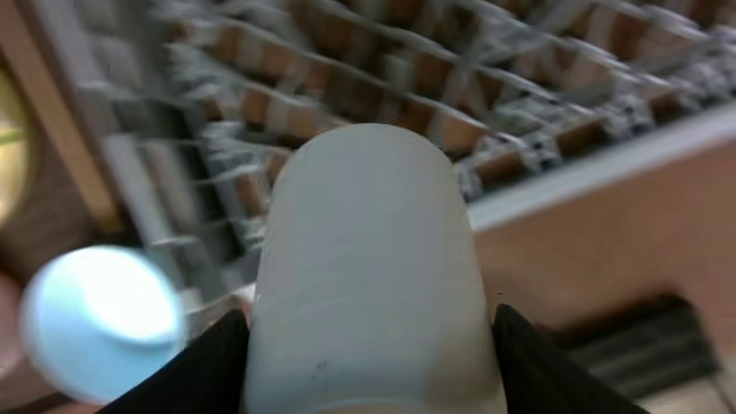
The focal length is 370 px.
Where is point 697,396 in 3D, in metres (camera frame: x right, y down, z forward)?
(0.258, 0.148, 0.287)

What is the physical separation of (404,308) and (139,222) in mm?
187

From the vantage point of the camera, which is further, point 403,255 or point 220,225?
point 220,225

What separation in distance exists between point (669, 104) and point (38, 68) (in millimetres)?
480

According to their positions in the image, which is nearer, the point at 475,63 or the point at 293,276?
the point at 293,276

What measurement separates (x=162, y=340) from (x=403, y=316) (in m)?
0.318

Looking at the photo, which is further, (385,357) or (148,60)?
(148,60)

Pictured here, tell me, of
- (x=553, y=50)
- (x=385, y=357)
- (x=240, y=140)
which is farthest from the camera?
(x=240, y=140)

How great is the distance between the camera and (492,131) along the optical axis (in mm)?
270

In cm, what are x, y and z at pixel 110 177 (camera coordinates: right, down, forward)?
(-20.9, -2.3, 30.4)

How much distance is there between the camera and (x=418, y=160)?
0.103 metres

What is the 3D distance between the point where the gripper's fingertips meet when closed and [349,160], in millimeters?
47

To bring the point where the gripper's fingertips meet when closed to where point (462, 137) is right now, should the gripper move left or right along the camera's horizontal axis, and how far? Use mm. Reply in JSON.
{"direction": "right", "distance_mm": 72}

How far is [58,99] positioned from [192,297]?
0.221 meters

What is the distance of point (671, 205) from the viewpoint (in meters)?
0.276

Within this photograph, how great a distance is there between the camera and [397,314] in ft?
0.240

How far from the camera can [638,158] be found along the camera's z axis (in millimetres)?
263

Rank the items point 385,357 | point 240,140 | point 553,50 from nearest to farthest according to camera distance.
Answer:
point 385,357
point 553,50
point 240,140

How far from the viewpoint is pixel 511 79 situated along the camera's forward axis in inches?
10.24

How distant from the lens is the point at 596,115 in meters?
0.261

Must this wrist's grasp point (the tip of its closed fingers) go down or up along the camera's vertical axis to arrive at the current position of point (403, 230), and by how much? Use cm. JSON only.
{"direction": "up", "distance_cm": 2.9}

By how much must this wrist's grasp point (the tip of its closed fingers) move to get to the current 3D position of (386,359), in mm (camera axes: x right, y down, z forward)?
(4, -7, -27)

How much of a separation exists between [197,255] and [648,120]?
1.049 ft

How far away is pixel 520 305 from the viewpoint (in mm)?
294

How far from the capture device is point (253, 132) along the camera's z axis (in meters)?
0.288

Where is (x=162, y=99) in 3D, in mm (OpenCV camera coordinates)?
(-140, -73, 257)

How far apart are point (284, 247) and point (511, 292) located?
250mm
